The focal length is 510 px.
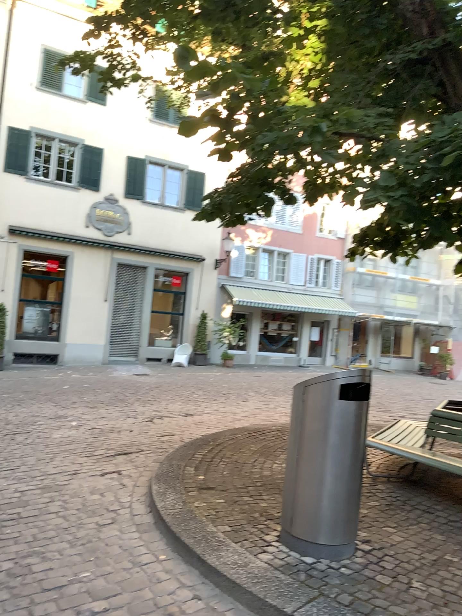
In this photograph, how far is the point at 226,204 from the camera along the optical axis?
443 centimetres

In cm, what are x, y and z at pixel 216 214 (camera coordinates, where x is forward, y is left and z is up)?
(441, 12, 75)

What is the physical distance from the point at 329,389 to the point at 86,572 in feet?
5.96

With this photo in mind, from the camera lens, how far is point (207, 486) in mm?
4316

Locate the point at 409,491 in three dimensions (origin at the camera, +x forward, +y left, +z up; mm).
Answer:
(4473, -1563, -1656)

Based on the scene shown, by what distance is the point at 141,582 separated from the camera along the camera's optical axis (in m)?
2.92

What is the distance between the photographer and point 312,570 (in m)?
2.92

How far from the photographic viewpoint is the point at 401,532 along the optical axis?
11.8ft

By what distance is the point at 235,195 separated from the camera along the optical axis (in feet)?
14.6

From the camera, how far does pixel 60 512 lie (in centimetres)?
385

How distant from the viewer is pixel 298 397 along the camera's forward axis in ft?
10.8

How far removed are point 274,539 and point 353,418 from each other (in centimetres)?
94

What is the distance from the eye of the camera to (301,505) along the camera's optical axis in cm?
326

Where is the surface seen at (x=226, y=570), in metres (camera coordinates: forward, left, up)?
(2.92, 0.02, -1.53)
